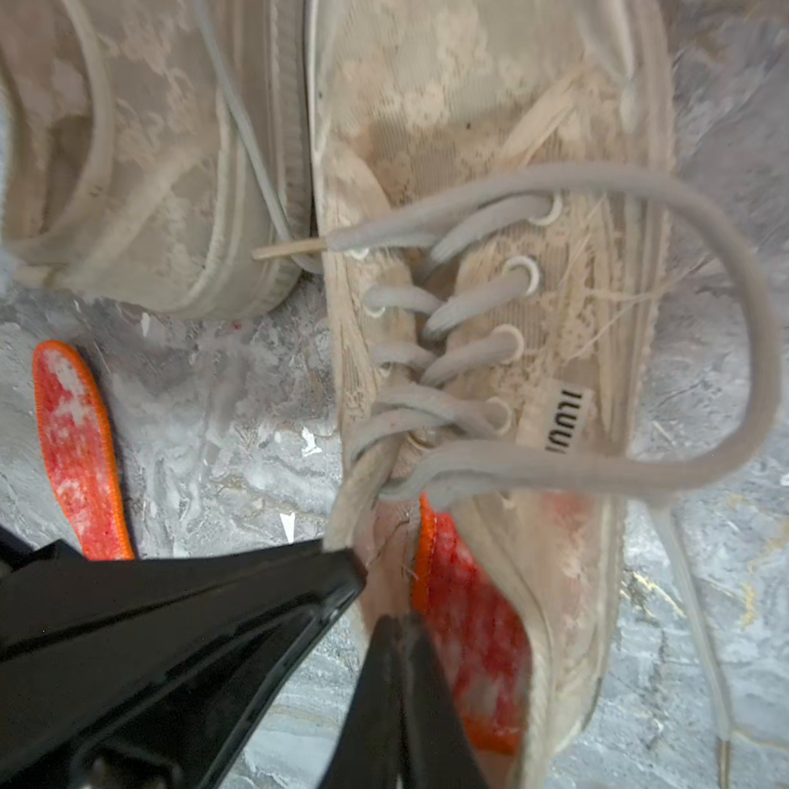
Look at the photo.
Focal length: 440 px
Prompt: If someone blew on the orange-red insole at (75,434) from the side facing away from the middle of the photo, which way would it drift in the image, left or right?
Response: right

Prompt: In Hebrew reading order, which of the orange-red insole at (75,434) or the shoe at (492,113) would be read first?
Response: the shoe

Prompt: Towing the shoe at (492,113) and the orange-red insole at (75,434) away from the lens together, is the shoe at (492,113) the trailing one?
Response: yes

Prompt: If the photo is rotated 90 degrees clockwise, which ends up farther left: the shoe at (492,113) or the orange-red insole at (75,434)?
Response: the orange-red insole

